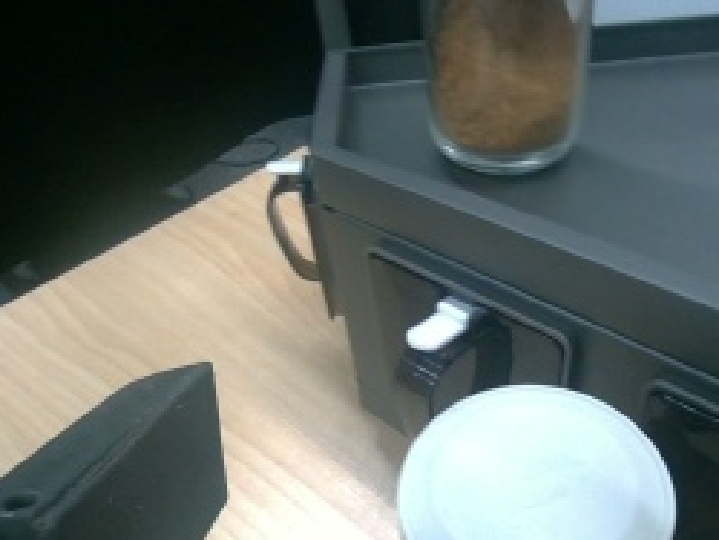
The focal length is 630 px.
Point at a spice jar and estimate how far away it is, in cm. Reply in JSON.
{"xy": [507, 44], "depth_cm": 21.7}
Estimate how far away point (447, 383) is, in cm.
20.8
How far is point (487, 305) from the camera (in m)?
0.21
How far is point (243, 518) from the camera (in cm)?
33.7
